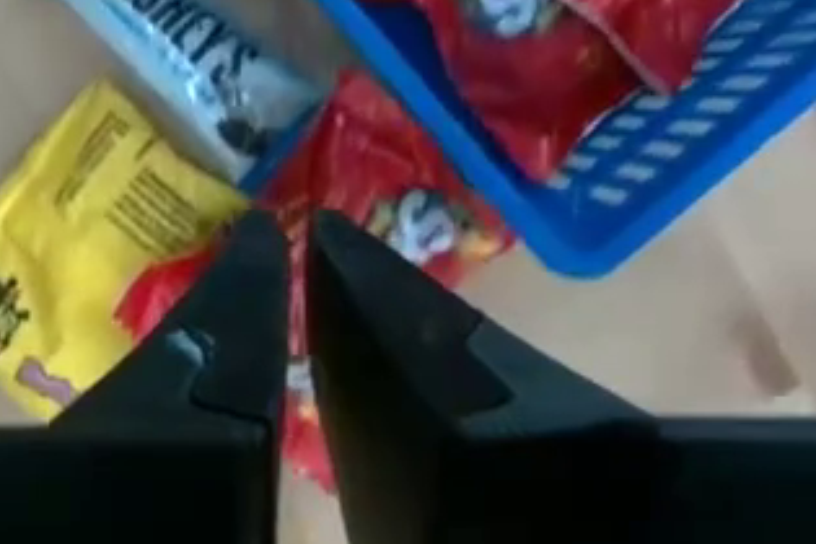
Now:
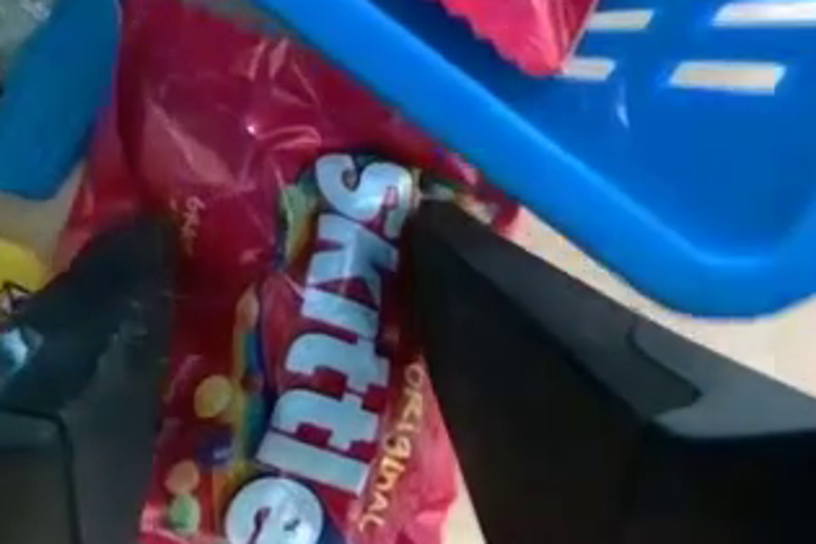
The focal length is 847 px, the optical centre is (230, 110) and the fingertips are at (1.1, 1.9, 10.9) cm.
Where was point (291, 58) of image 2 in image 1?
[411, 135]
